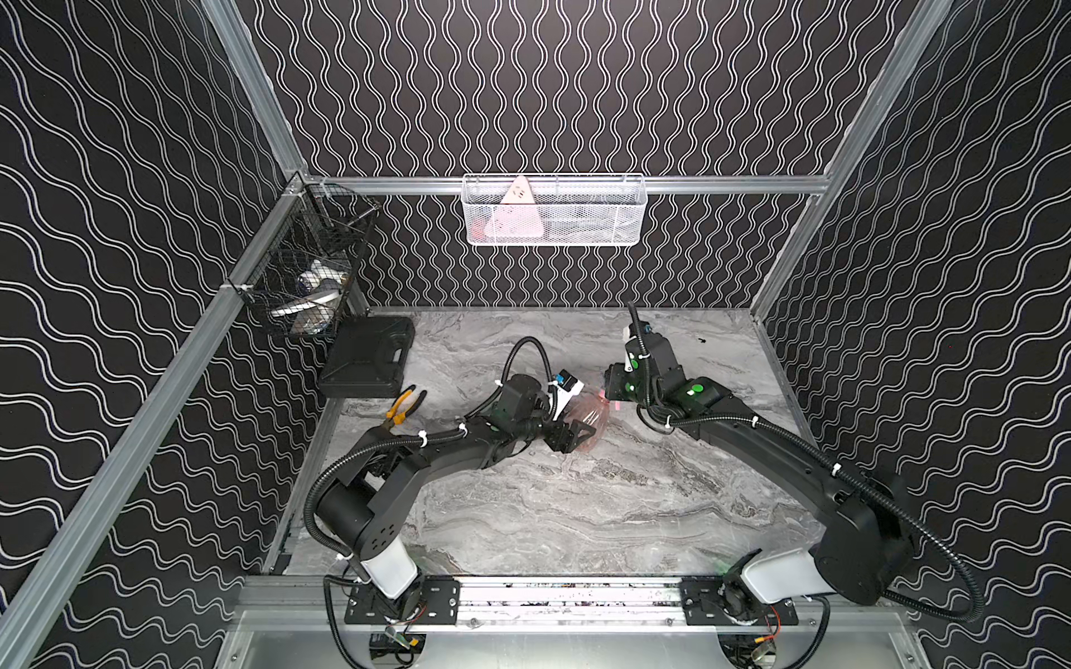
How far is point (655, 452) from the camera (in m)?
0.949
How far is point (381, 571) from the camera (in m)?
0.569
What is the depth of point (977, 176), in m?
0.627
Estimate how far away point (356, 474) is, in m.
0.485
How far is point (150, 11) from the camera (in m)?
0.585
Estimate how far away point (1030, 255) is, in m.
0.553
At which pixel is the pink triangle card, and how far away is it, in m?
(515, 214), 0.916 m
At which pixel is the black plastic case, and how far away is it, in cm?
(368, 355), 105.8 cm
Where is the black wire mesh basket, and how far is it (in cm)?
(299, 284), 85.8 cm
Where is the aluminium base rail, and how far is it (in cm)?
(269, 604), 77.0 cm
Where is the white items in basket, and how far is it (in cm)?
(321, 285), 88.0 cm
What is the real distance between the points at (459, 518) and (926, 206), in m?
1.033
